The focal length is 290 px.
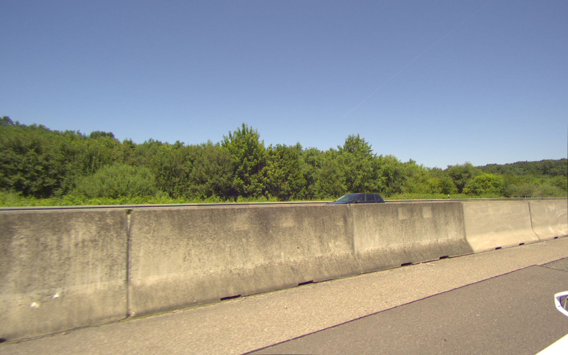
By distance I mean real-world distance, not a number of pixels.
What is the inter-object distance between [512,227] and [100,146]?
40.2 metres

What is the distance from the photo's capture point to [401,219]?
5863 millimetres

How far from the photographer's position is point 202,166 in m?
40.3

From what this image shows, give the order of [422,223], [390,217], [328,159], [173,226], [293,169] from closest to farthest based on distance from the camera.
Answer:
[173,226], [390,217], [422,223], [293,169], [328,159]

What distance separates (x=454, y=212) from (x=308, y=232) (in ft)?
13.9

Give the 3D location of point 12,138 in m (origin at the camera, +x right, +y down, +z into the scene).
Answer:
(-28.40, -4.08, 30.20)

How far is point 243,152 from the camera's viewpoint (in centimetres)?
4066

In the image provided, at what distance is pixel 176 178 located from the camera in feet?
121

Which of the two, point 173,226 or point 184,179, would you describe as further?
point 184,179

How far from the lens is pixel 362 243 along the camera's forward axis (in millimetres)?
5238

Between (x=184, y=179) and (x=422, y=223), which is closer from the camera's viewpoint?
(x=422, y=223)

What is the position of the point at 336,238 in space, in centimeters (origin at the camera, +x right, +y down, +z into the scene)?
(87, 97, 501)

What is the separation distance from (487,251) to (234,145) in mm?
37562

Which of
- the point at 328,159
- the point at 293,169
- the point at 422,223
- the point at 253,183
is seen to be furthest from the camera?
the point at 328,159

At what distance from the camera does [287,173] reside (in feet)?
142

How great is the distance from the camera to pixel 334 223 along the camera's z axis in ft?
16.3

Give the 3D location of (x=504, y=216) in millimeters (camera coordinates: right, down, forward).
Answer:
(6091, 973, 8113)

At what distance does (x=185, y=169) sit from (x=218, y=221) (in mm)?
40105

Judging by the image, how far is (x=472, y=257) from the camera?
6.14 meters

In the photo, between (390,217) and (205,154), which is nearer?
(390,217)

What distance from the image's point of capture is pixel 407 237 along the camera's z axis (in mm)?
5958

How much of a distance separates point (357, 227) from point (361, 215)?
0.79 ft

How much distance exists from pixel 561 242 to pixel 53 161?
41620mm
